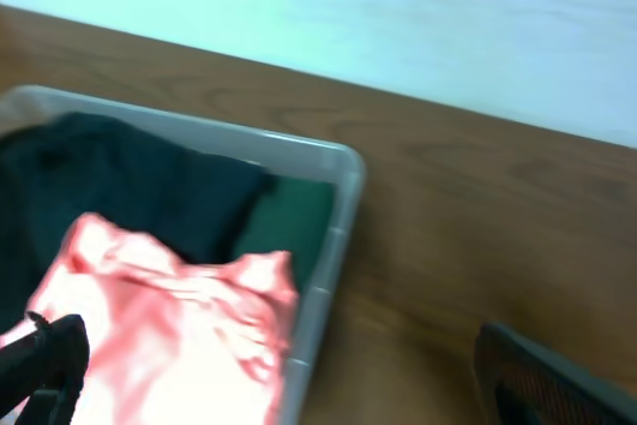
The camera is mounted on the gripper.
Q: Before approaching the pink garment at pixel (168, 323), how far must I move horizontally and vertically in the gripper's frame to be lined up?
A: left: 0.075 m; down: 0.108 m
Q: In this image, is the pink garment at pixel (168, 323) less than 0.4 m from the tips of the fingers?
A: yes
